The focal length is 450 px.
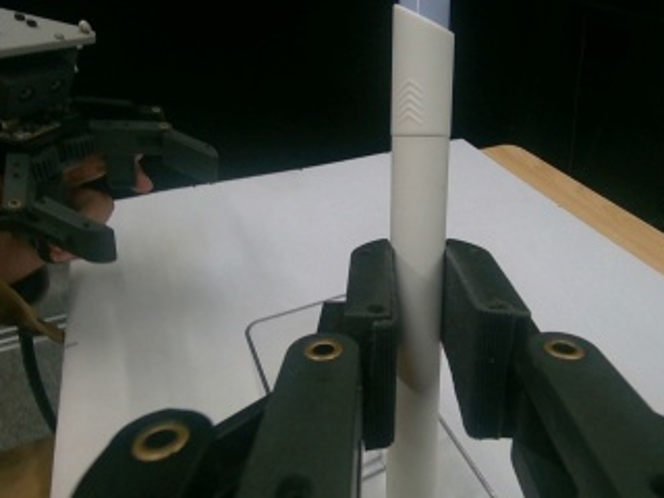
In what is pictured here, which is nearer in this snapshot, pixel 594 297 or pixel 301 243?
pixel 594 297

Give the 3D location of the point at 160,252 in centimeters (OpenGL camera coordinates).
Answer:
(-16.1, -0.3, -44.2)

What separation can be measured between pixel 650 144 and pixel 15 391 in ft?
6.72

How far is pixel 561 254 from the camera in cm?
43.7

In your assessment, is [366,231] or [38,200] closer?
[38,200]

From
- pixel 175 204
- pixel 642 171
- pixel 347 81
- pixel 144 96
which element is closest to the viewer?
pixel 175 204

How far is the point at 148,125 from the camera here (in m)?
0.31

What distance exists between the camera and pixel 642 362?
0.33 meters

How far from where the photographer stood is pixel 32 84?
0.26 m

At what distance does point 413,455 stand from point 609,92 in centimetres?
168.5

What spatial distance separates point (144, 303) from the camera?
38.7 centimetres

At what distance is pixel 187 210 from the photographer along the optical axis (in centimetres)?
50.2

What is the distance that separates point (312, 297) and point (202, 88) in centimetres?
58.2

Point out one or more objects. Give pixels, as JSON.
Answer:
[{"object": "white pen", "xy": [418, 187]}]

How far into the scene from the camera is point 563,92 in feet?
4.57

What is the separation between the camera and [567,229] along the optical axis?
473mm

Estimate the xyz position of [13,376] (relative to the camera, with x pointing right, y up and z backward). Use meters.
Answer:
(-0.788, -0.318, -1.184)

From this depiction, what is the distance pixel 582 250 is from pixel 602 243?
0.03m
